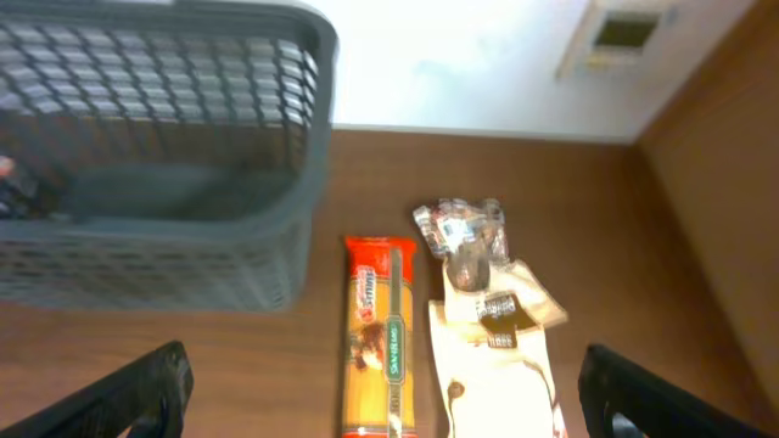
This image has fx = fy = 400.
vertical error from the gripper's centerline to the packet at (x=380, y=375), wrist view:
289 mm down
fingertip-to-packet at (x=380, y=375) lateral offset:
8 mm left
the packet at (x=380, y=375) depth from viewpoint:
462 mm
